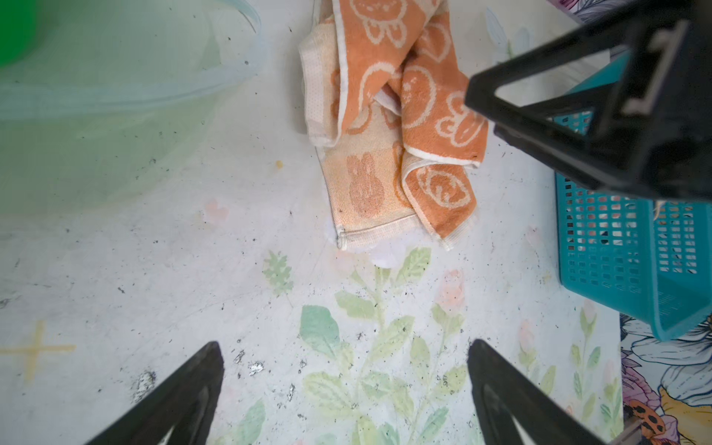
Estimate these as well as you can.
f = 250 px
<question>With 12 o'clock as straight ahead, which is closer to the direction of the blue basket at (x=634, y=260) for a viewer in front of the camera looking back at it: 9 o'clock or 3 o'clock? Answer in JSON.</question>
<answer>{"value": "9 o'clock"}</answer>
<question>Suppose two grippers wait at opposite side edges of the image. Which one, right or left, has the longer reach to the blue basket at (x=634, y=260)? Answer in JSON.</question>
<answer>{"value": "left"}</answer>
